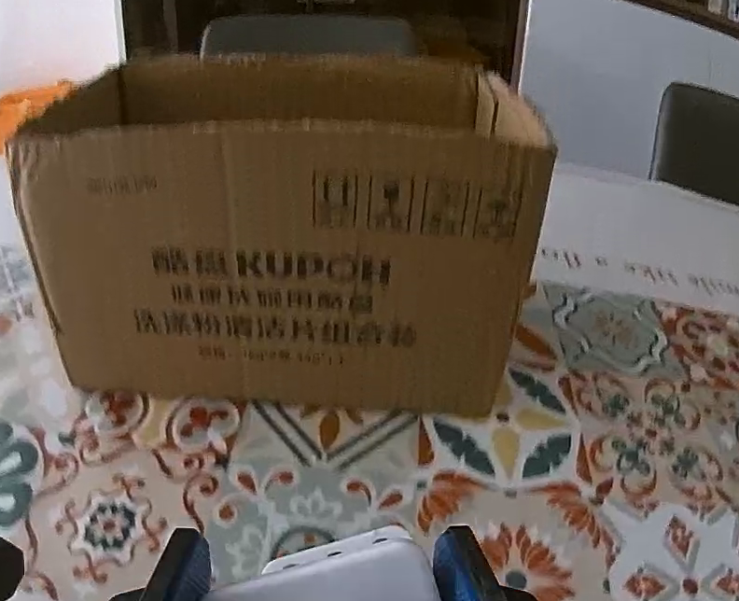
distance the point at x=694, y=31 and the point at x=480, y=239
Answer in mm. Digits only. 1037
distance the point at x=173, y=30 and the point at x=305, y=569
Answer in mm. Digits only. 1333
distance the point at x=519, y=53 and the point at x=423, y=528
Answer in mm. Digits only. 1008
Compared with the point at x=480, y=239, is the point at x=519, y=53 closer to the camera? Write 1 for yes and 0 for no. 0
